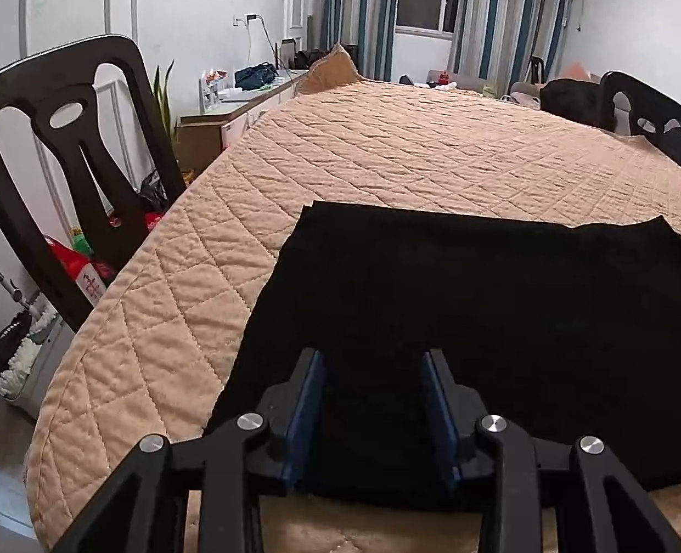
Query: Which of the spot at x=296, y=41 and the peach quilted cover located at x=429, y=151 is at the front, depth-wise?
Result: The peach quilted cover located at x=429, y=151.
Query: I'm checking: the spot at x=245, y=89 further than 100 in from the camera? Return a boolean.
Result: false
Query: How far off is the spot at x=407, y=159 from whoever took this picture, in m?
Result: Looks like 0.29 m.
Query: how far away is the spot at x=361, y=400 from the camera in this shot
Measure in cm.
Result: 12 cm or so.
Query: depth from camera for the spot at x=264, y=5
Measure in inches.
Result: The camera is 86 in from the spot at x=264, y=5.
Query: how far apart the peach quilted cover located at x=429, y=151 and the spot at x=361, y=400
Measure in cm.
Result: About 27 cm apart.
